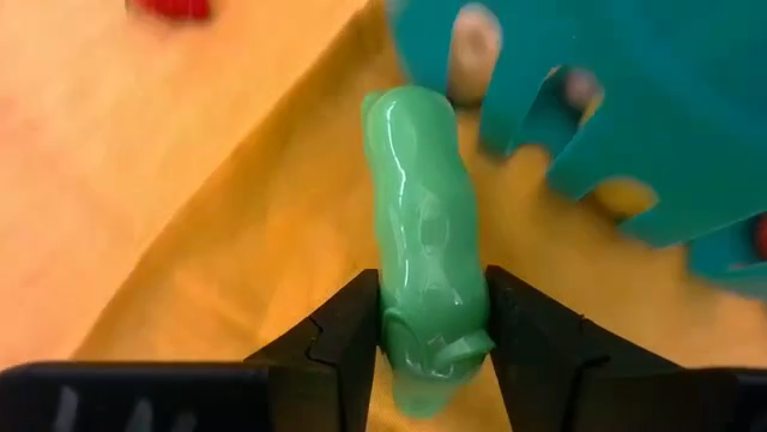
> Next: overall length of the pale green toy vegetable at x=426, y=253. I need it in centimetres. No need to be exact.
9 cm
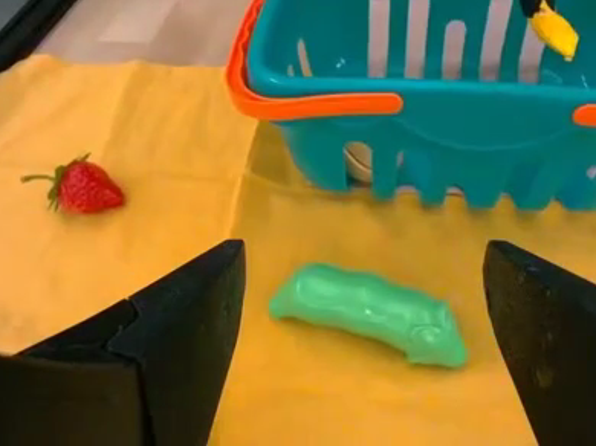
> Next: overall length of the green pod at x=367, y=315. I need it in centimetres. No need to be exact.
8 cm
